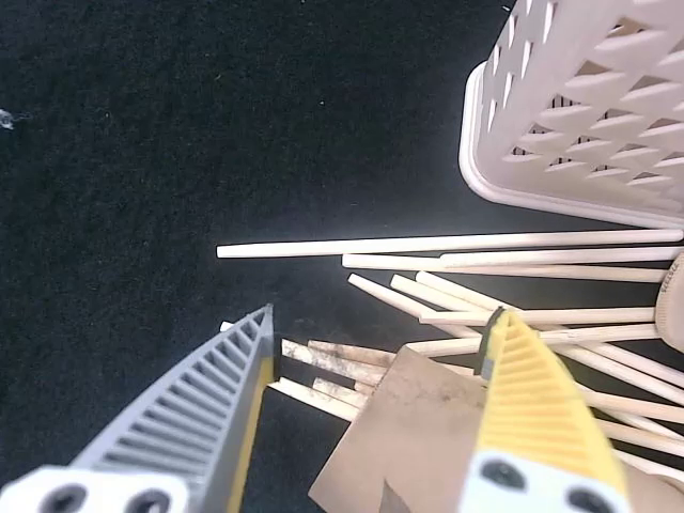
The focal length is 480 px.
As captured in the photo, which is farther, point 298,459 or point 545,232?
point 545,232

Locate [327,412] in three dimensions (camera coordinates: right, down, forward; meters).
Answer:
(-0.001, 0.059, 0.177)

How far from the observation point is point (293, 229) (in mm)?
203

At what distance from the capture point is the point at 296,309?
192 mm

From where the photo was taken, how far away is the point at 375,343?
19.0 cm

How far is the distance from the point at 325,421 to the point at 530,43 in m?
0.146

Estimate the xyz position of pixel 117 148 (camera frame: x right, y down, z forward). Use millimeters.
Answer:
(-91, -43, 209)

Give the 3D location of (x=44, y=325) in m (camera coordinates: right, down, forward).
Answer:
(-0.108, 0.029, 0.185)

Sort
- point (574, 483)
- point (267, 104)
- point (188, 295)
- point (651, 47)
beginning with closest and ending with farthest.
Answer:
point (574, 483) < point (651, 47) < point (188, 295) < point (267, 104)

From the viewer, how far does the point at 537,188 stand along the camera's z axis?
0.205m

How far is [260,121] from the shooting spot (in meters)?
0.217

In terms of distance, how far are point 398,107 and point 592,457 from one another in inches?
6.73

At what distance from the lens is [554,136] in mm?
168

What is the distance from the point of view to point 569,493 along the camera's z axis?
0.080 meters

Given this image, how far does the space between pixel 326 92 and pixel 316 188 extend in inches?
1.92

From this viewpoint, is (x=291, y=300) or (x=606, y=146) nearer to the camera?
(x=606, y=146)

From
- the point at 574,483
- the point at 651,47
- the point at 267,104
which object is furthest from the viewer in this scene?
the point at 267,104

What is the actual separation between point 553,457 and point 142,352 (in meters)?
0.145

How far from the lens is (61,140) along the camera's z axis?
20.8 centimetres

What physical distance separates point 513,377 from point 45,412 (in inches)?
6.34

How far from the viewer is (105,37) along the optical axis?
22.4 cm

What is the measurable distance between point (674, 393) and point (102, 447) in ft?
0.670
